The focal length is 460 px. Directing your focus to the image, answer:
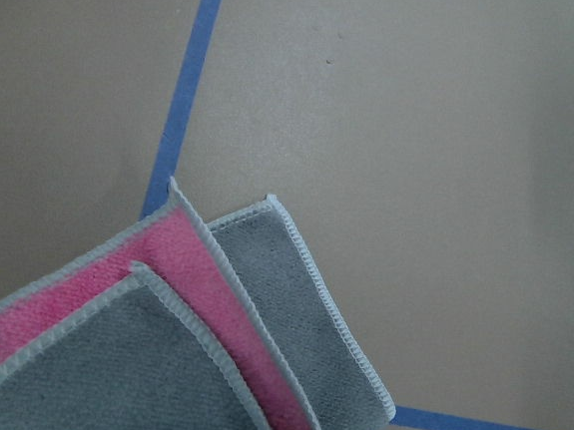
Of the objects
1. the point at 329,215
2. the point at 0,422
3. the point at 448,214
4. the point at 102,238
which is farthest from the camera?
the point at 448,214

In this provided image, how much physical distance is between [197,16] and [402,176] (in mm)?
149

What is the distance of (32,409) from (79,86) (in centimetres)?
13.9

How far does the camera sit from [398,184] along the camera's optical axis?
28.3 centimetres

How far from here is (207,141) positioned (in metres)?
0.24

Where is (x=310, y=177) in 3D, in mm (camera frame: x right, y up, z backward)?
(13, 21, -258)

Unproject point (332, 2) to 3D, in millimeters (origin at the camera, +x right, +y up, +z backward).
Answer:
(28, 131, -287)

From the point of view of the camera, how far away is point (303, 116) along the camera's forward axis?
10.36 inches

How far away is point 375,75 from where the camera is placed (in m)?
0.29

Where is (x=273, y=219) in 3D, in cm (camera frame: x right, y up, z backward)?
(-0.7, -0.3, -23.9)

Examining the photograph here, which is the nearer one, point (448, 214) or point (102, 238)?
point (102, 238)

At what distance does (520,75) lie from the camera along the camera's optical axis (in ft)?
1.15

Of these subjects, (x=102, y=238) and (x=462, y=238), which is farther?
(x=462, y=238)

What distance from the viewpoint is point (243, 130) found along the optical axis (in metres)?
0.25

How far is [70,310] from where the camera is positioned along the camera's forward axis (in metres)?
0.18

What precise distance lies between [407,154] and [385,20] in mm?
90

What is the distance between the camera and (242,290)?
0.20 meters

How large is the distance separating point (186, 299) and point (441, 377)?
16.3 centimetres

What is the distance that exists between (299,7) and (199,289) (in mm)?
179

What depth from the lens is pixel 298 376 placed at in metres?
0.21

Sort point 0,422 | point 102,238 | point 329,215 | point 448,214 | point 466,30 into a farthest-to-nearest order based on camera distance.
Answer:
1. point 466,30
2. point 448,214
3. point 329,215
4. point 102,238
5. point 0,422

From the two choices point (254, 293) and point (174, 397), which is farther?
point (254, 293)

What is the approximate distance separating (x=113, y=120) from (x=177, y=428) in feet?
0.46
